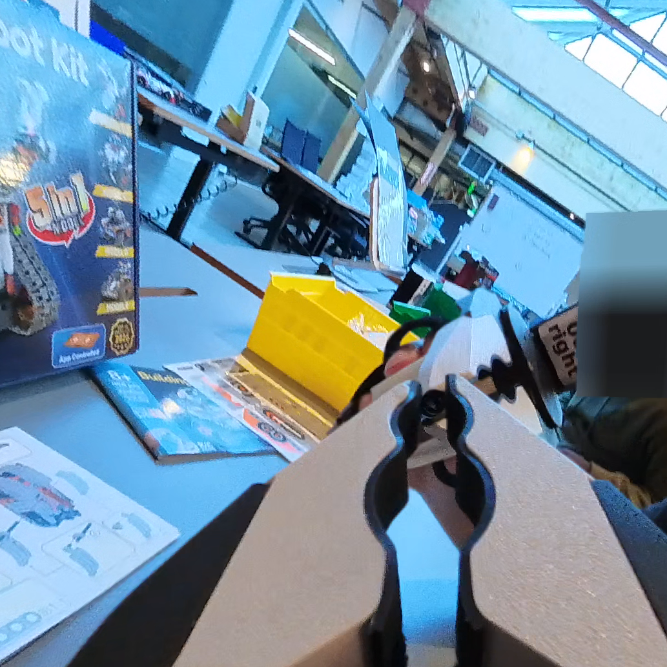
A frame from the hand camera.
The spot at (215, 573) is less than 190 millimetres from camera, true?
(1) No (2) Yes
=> (2) Yes
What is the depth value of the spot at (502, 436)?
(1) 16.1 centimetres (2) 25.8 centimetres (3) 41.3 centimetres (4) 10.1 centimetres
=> (4) 10.1 centimetres
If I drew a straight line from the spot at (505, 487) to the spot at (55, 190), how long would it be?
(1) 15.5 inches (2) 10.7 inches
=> (1) 15.5 inches
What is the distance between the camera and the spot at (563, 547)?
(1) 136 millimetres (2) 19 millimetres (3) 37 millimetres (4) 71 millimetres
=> (4) 71 millimetres
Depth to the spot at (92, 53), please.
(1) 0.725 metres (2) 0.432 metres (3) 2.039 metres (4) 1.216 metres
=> (2) 0.432 metres
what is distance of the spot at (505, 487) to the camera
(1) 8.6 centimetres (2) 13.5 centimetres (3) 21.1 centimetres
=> (1) 8.6 centimetres
